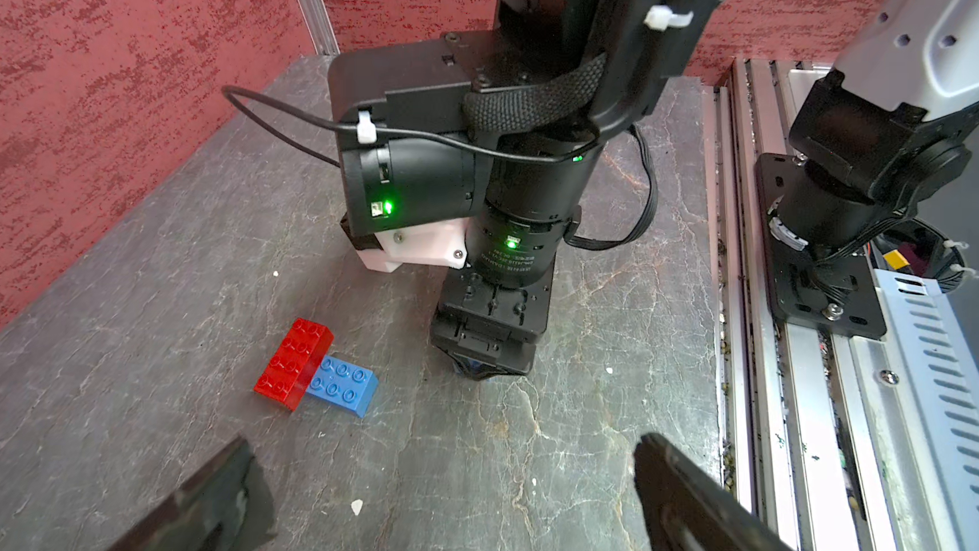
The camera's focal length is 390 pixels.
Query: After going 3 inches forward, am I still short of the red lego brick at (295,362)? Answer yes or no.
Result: Yes.
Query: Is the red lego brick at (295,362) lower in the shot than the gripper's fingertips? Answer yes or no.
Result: No.
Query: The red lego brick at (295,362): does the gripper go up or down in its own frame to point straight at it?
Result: Move down.
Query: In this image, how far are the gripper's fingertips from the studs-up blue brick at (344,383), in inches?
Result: Distance is 9.6 inches.
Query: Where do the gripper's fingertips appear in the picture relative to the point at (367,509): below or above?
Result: In the picture, the gripper's fingertips are above the point at (367,509).
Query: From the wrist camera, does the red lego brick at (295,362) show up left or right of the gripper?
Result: Left, judging by the image.
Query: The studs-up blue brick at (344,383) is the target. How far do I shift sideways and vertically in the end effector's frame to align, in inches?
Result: You'd move 3.2 inches left and 6.1 inches down.
